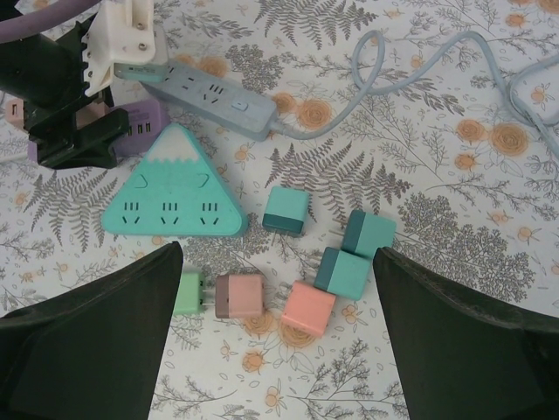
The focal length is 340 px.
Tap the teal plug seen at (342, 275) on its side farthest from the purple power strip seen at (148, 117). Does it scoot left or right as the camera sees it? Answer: left
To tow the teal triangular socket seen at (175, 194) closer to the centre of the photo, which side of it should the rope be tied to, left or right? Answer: right
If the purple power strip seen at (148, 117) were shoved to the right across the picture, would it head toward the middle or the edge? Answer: the middle
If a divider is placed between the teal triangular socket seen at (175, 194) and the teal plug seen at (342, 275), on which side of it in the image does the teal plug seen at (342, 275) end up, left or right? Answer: right
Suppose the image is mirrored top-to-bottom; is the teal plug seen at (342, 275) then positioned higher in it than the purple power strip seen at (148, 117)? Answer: yes
